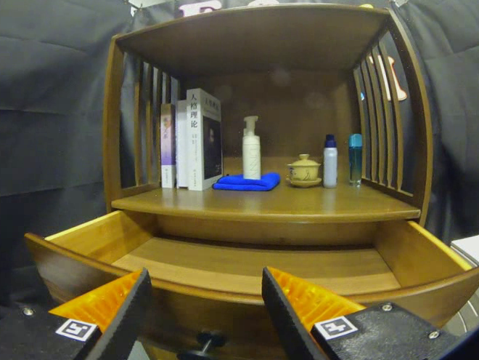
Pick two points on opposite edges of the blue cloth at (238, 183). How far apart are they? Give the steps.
Real size ≈ 15.2 cm
Endpoints: (213, 185), (278, 181)
Size in the image = √((278 − 213)² + (185 − 181)²) = 65 px
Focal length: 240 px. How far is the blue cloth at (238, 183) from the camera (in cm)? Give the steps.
Distance from the camera = focal length × real size ÷ size in the image = 240 × 15.2 ÷ 65 = 56.1 cm
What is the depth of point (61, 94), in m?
0.84
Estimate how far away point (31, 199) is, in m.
0.74
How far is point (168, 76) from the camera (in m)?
0.61
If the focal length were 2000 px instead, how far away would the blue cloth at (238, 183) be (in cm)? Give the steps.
Distance from the camera = focal length × real size ÷ size in the image = 2000 × 15.2 ÷ 65 = 467.7 cm
